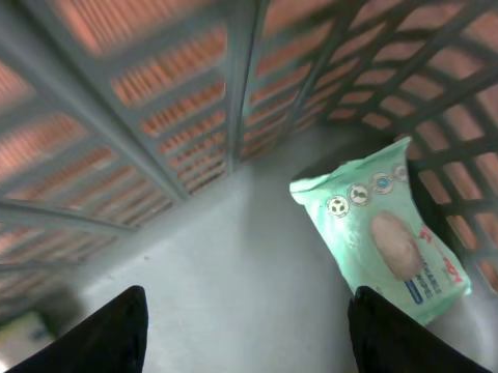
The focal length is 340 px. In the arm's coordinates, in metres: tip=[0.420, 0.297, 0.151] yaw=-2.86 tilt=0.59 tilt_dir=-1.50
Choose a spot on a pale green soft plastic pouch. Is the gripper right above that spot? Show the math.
Pale green soft plastic pouch: at (392, 257)
Spot straight below the gripper: (218, 261)
Offset right in the picture: about 0.106 m
Offset up in the picture: about 0.005 m
Picture right, in the arm's axes = (cos(yaw), sin(yaw)) = (cos(-2.86), sin(-2.86)) = (-0.961, -0.278)
Picture up, in the arm's axes = (-sin(yaw), cos(yaw)) = (0.278, -0.961)
Move = offset right * picture right + offset up * picture up = 0.106 * (-0.961, -0.278) + 0.005 * (0.278, -0.961) = (-0.100, -0.034) m
Goal = tip + move = (0.420, 0.297) + (-0.100, -0.034) = (0.320, 0.263) m
Length of the move = sqrt((-0.100)^2 + (-0.034)^2) = 0.106 m
Lined up (within 0.02 m)? 0.106 >= 0.02, so no
